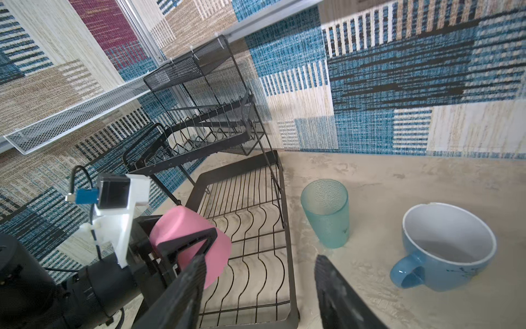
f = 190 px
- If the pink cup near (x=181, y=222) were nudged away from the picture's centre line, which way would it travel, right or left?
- Left
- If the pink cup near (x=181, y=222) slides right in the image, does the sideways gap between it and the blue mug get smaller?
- Yes
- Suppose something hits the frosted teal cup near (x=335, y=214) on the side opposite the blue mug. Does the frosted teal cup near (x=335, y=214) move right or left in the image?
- Right
